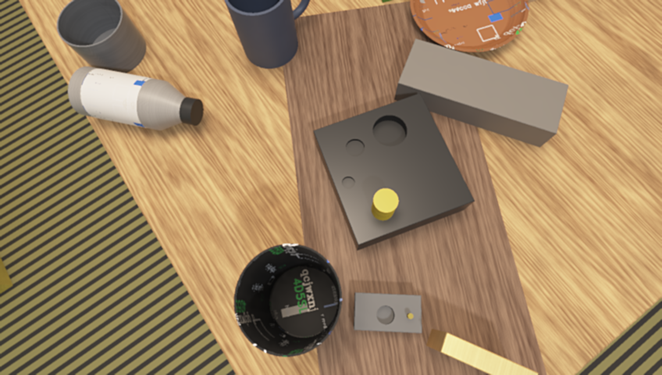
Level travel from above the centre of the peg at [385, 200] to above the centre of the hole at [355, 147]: 7.1cm
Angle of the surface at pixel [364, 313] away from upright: 90°
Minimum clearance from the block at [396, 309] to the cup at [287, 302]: 1.4cm
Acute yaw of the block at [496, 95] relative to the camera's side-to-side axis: 22°
